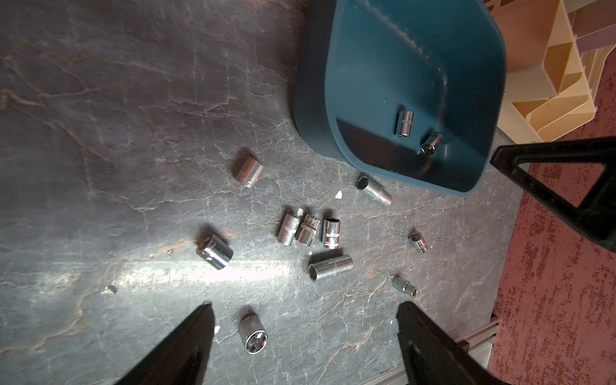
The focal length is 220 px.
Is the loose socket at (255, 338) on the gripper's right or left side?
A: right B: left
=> B
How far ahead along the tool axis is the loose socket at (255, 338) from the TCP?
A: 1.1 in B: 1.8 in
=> B
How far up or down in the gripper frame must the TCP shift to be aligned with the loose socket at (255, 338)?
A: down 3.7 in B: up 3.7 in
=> A
